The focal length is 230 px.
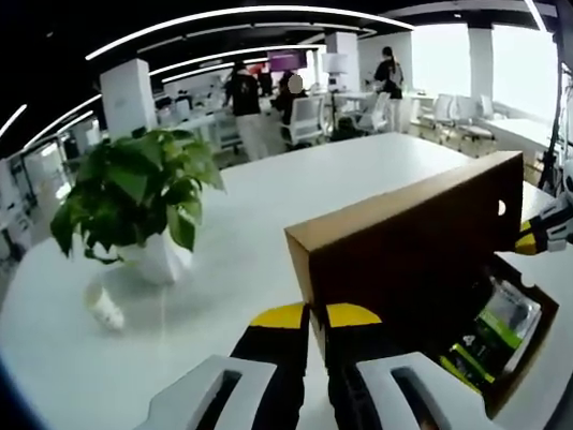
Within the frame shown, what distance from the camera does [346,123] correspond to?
3.347 meters

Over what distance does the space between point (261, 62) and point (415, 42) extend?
13.790ft

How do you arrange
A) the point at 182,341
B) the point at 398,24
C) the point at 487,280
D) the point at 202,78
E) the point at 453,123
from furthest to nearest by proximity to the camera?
the point at 202,78, the point at 398,24, the point at 453,123, the point at 182,341, the point at 487,280

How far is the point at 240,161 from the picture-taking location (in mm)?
3152

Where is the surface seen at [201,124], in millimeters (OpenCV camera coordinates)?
(-1211, -1209, 2811)

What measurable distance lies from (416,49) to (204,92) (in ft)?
18.979

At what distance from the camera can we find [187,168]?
396mm

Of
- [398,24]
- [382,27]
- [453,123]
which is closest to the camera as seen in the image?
[453,123]

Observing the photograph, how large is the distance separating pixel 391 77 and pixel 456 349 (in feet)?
12.212

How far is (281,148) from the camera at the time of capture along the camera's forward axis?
2.941 meters

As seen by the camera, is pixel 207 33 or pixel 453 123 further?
pixel 207 33

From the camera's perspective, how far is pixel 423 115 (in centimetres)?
351.7

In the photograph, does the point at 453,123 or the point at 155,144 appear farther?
the point at 453,123

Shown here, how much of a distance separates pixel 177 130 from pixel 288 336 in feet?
1.415

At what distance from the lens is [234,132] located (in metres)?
2.858

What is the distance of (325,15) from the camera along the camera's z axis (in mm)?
3762

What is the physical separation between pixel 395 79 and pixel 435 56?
2.298 m

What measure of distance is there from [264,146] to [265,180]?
7.195ft

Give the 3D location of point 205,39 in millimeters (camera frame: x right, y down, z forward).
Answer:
(-2187, -4220, 4091)

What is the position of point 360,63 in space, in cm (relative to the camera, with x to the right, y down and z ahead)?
(208.1, -455.5, 547.1)

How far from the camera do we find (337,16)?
3.792 meters

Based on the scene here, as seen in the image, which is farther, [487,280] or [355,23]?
[355,23]

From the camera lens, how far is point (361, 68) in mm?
5501
